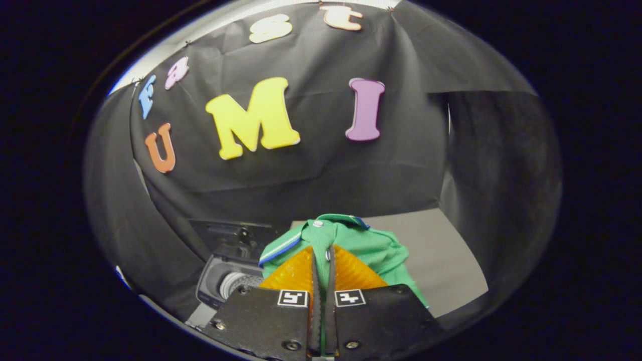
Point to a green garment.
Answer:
(370,245)

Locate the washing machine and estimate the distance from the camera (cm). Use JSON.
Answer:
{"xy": [220, 278], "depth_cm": 42.8}

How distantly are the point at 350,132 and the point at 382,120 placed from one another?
0.140 m

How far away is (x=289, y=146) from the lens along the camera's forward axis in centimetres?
59.1

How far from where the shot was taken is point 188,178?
2.028 ft

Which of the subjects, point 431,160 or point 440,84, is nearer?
point 440,84

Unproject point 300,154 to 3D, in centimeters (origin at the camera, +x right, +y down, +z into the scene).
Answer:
(-9.8, -12.4, 60.9)

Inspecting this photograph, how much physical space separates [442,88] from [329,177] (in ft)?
2.056

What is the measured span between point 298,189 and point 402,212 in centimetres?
51.0

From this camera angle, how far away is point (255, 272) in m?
0.458

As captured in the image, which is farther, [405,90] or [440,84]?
[405,90]

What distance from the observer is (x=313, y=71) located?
0.441 m

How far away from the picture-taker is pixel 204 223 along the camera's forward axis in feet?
1.257

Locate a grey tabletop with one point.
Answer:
(441,260)

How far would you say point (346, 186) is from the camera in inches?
27.31

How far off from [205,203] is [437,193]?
46.70 inches

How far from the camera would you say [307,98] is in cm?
49.8

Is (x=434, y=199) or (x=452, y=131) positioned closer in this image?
(x=452, y=131)

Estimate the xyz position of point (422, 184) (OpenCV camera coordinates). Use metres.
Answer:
(0.430, 0.013, 0.625)

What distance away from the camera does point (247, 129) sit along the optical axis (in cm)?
53.7
